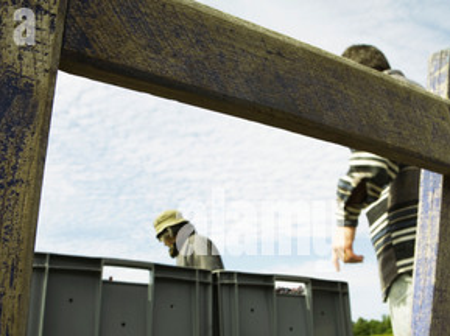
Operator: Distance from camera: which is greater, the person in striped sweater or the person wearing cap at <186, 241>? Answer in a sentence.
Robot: It would be the person wearing cap.
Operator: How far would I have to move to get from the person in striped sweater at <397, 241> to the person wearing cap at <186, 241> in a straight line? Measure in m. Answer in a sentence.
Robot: It comes to 1.48 metres.
